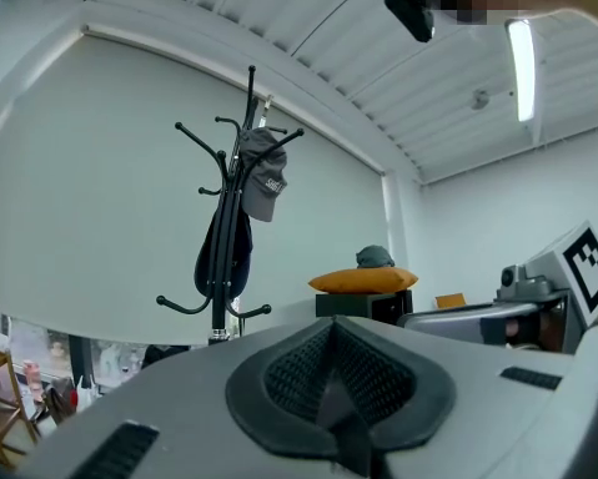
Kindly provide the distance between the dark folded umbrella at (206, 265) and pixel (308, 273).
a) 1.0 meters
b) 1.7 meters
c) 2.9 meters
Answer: a) 1.0 meters
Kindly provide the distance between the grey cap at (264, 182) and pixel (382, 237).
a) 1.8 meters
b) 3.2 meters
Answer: a) 1.8 meters
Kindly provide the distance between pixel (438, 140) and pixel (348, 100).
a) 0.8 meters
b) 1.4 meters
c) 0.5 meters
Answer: b) 1.4 meters
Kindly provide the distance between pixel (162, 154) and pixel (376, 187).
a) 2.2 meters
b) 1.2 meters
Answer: a) 2.2 meters
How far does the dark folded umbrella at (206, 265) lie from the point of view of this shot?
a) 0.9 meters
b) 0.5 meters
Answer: b) 0.5 meters
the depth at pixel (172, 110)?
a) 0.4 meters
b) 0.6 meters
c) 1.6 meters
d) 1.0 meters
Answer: d) 1.0 meters
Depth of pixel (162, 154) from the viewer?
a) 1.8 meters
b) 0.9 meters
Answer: b) 0.9 meters
